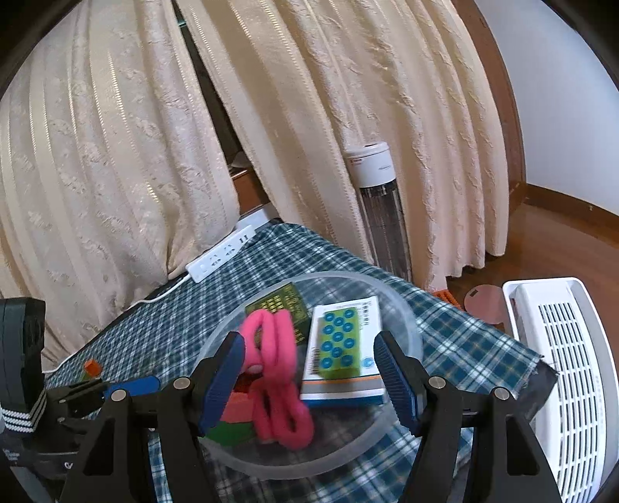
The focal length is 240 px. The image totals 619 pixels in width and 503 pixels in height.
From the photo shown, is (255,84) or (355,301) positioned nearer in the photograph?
(355,301)

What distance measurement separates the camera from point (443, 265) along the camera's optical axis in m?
1.02

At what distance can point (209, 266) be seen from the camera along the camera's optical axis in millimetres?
505

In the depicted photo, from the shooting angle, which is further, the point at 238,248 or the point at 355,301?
the point at 238,248

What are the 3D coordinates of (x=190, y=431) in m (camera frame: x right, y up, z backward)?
(-0.035, -0.046, -0.052)

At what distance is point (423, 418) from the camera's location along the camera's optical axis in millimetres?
61

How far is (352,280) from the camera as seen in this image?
0.843 feet

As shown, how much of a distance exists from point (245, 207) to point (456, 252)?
979mm

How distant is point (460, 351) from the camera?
16.3 centimetres

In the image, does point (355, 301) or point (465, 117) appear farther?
point (465, 117)

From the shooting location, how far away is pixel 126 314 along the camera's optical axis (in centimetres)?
52.4

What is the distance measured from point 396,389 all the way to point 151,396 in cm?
9.4

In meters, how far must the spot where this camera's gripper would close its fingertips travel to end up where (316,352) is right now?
0.07

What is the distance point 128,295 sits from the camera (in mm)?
522

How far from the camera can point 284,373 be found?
17.5 centimetres

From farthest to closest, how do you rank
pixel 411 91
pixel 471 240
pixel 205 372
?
1. pixel 471 240
2. pixel 411 91
3. pixel 205 372

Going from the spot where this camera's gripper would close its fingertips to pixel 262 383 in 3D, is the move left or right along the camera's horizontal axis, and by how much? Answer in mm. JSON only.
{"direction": "left", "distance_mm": 45}

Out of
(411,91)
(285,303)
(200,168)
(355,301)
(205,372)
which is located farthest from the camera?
(411,91)

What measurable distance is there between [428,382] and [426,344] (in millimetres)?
129

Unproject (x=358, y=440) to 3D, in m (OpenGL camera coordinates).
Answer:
(0.028, -0.100, -0.115)

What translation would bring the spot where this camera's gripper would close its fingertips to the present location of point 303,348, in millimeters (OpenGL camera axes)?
(-9, -42, -110)

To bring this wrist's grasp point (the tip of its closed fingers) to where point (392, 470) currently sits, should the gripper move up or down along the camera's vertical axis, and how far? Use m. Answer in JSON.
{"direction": "down", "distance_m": 0.095}

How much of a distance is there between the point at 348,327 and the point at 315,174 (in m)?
0.44

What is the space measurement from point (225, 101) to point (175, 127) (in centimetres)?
16.7

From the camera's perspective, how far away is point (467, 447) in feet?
0.32

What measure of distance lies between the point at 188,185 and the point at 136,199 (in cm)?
16.3

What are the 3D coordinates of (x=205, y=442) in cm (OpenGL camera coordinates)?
(-8.3, -13.4, -13.9)
